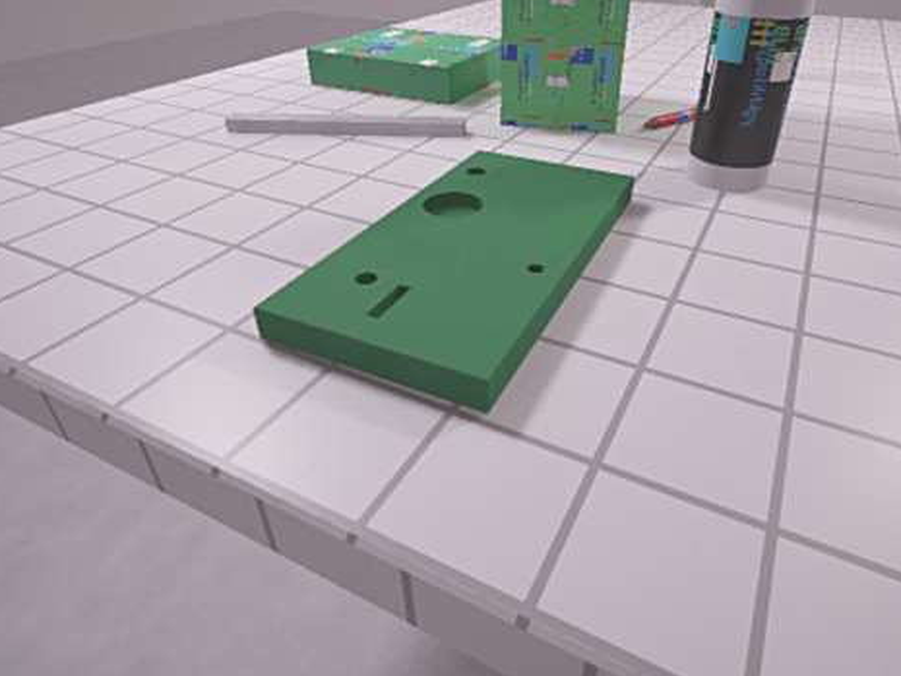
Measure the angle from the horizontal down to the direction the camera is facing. Roughly 37°
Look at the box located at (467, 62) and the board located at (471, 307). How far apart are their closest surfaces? Roughly 14.7 centimetres
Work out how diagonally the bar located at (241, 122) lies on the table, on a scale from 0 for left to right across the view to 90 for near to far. Roughly 6°
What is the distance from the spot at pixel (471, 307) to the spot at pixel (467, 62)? Roughly 34.9 centimetres
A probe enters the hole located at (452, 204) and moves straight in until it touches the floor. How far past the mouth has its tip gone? Roughly 0.8 centimetres
